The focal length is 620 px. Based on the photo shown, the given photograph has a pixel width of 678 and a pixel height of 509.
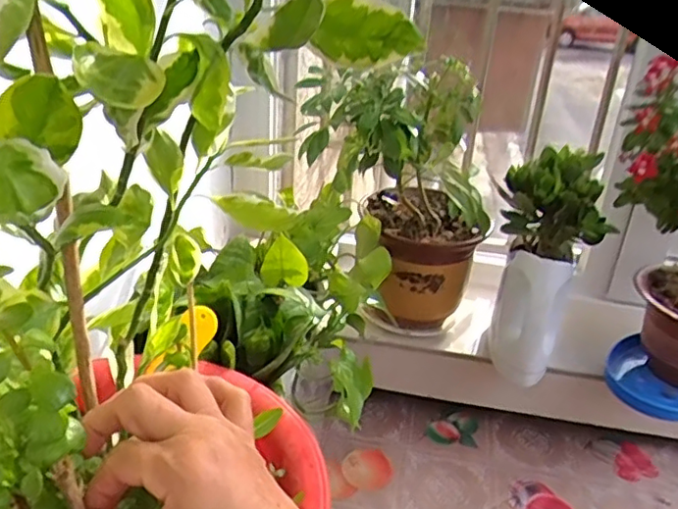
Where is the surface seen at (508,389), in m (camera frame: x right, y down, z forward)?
(0.249, 0.198, 0.910)

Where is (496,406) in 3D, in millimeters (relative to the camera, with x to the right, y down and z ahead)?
(238, 229, 936)

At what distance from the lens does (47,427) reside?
0.278 metres

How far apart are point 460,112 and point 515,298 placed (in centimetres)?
26.0

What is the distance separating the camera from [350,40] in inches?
10.77

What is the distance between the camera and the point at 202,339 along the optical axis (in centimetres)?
51.8

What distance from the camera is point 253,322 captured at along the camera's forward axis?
56.7 cm

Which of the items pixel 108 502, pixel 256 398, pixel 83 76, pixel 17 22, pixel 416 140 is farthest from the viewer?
pixel 416 140

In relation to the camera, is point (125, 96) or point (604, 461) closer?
point (125, 96)

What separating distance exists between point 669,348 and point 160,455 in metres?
0.750

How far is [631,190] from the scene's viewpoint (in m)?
0.768

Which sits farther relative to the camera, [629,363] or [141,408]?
[629,363]

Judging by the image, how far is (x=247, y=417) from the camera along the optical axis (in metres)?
0.350

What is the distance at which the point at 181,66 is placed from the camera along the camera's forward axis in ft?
0.990

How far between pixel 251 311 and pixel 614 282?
664 mm

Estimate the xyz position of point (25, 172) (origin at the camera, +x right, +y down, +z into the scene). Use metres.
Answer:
(-0.110, -0.029, 0.217)

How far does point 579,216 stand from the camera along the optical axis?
774mm

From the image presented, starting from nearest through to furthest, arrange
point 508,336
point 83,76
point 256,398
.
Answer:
point 83,76, point 256,398, point 508,336

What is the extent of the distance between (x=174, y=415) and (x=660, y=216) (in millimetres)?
701

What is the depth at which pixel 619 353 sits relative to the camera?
35.22 inches

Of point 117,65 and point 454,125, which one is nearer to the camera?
point 117,65

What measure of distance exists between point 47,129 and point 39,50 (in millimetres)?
56

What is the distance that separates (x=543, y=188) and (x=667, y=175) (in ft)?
0.551
